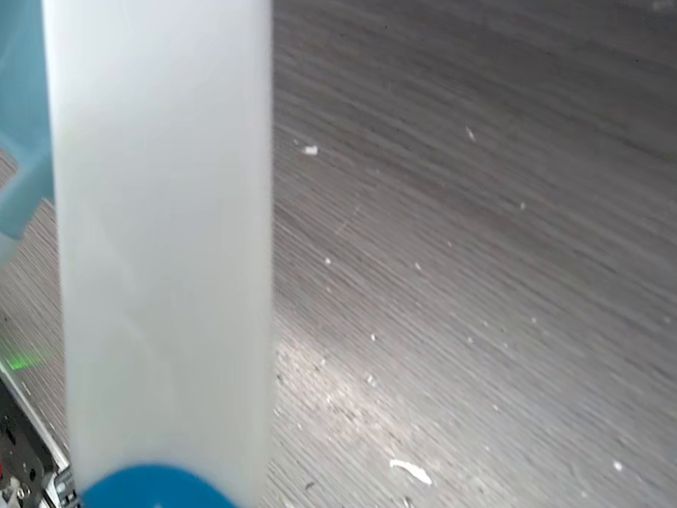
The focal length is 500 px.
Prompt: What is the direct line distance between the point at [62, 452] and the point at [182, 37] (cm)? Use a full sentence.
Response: The segment joining the point at [62, 452] and the point at [182, 37] has a length of 34.7 centimetres.

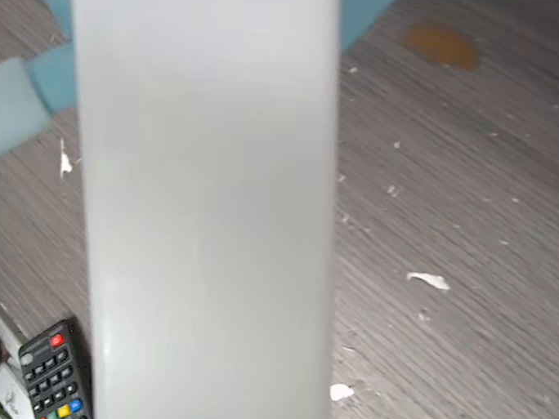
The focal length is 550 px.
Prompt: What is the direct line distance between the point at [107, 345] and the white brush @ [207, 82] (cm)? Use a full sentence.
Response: The segment joining the point at [107, 345] and the white brush @ [207, 82] has a length of 3.6 centimetres.

